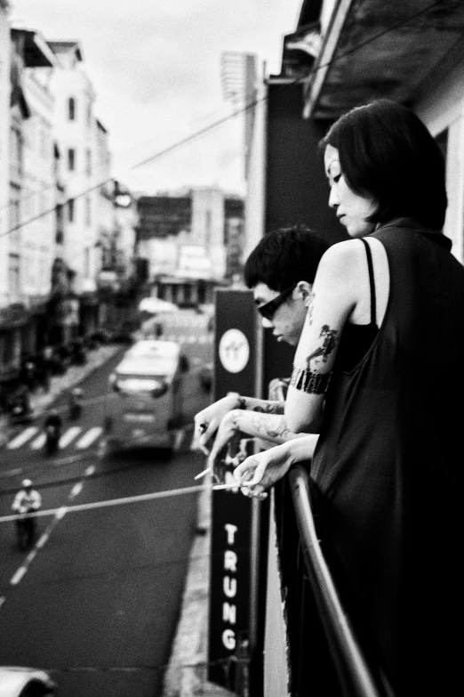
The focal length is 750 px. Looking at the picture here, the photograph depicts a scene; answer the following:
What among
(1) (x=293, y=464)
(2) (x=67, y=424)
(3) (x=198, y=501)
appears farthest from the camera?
(2) (x=67, y=424)

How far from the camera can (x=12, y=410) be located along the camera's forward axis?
937 inches

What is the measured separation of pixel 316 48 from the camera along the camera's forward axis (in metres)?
8.18

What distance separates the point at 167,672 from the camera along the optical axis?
11.0 meters

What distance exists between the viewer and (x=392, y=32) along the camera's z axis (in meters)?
5.68

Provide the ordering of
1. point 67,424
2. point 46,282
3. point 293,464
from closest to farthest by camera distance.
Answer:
point 293,464 < point 67,424 < point 46,282

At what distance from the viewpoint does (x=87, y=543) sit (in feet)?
50.3

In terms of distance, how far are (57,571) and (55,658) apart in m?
3.00

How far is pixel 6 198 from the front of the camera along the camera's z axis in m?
23.1

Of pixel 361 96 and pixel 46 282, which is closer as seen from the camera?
pixel 361 96

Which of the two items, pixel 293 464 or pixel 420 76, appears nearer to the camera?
pixel 293 464

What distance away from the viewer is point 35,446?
22203 millimetres

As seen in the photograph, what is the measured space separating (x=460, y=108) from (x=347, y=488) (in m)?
5.02

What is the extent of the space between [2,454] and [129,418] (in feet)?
11.9

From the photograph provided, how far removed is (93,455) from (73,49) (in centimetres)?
1790

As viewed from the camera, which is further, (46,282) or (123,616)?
(46,282)

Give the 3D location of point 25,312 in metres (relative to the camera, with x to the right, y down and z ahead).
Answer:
(-7.19, -1.24, 26.05)

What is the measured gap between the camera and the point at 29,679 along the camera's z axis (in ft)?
23.1

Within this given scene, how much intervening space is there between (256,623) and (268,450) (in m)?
8.79

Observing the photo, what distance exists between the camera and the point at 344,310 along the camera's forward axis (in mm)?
1437

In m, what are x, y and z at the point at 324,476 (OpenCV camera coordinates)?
(0.19, 0.26, 1.52)

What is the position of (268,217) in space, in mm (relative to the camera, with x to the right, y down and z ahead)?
(454, -1609, 9227)

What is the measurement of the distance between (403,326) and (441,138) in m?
5.57
